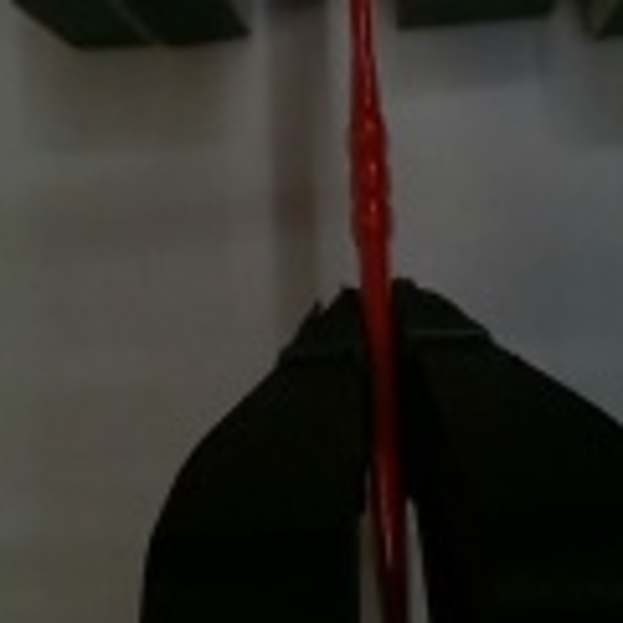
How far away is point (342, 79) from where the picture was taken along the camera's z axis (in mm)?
190

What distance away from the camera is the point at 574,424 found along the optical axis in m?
0.09

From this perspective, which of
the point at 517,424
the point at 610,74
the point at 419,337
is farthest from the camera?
the point at 610,74

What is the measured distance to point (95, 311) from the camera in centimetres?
19.8

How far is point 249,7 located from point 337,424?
0.12m

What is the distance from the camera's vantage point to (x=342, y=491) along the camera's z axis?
0.08 m

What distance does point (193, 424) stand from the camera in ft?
0.64

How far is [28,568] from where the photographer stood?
0.655 ft

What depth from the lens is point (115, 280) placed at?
0.647 feet

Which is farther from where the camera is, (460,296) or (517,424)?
(460,296)

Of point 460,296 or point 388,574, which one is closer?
point 388,574

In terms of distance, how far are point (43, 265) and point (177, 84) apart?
4.7 centimetres

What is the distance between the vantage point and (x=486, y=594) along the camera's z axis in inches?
2.89

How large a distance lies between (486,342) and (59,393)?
126 millimetres

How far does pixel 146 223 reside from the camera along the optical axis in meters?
0.20

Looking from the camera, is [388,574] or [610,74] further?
[610,74]

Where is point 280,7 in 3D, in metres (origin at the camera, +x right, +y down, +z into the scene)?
(-0.008, -0.055, 0.192)

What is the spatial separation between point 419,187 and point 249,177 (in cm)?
4.1

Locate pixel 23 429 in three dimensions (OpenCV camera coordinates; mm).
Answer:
(-70, 21, 200)

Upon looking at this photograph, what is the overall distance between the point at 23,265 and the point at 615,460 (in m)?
0.16

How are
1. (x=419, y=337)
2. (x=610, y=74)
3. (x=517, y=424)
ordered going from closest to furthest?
(x=517, y=424), (x=419, y=337), (x=610, y=74)

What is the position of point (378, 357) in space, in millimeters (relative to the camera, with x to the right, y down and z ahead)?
(9, 5, 114)

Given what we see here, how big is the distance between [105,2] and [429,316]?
8.8 cm
